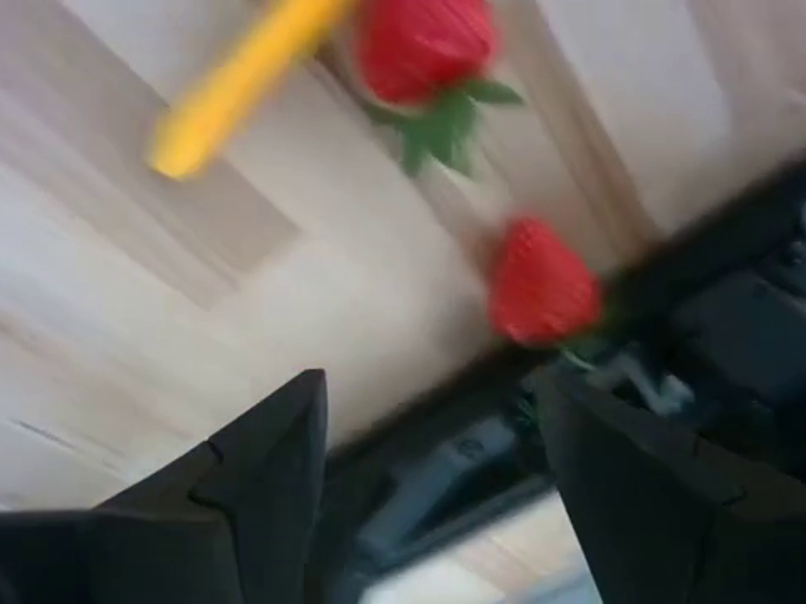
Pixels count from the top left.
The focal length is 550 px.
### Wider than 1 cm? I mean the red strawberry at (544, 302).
Yes

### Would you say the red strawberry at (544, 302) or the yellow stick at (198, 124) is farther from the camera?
The red strawberry

